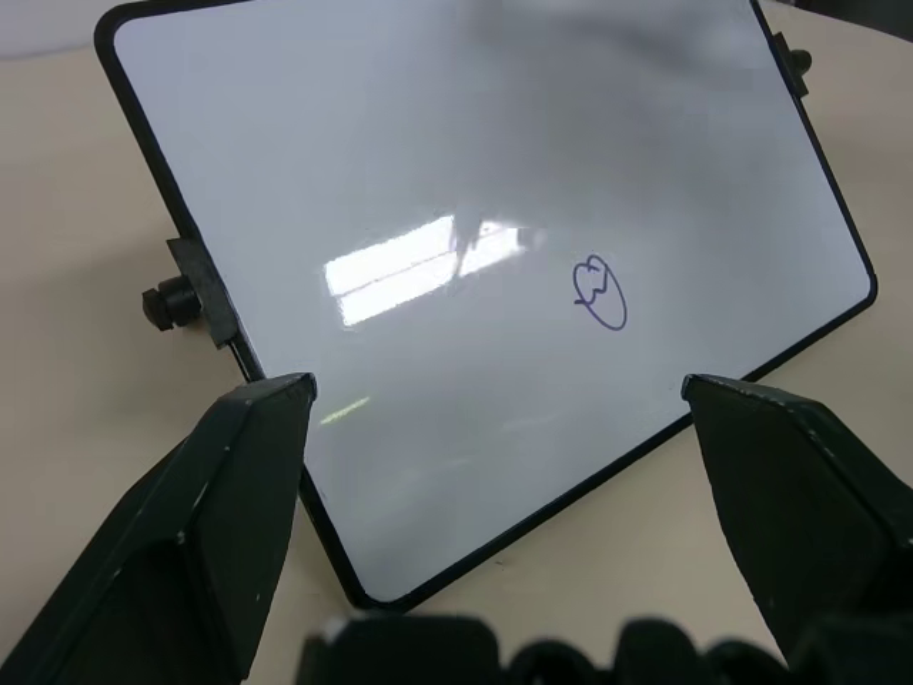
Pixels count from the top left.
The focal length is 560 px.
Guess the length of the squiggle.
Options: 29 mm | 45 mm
29 mm
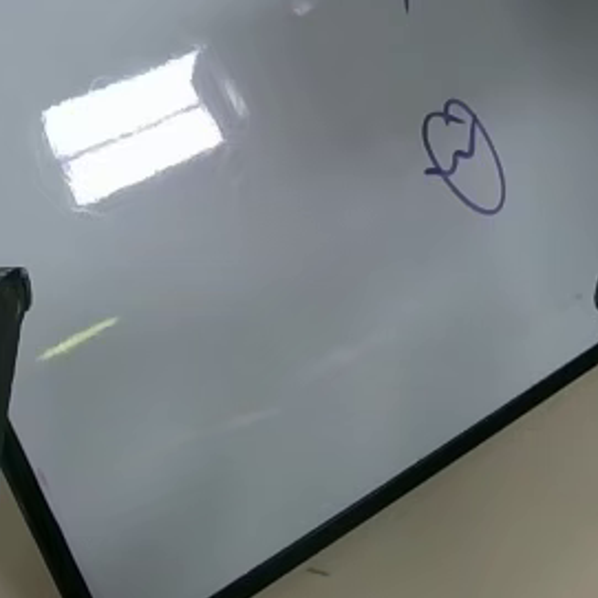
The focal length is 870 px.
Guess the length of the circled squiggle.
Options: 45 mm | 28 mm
28 mm
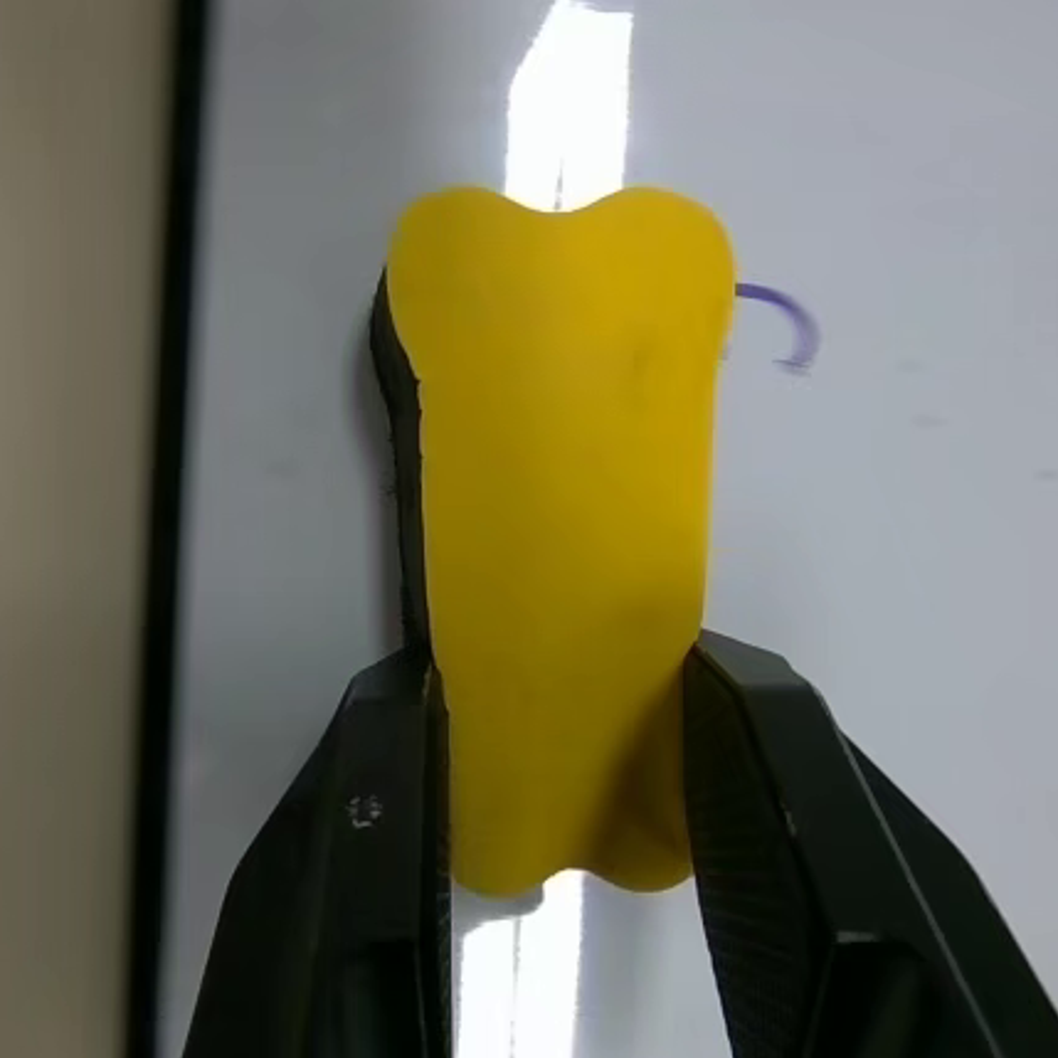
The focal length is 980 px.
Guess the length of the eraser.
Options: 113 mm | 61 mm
61 mm
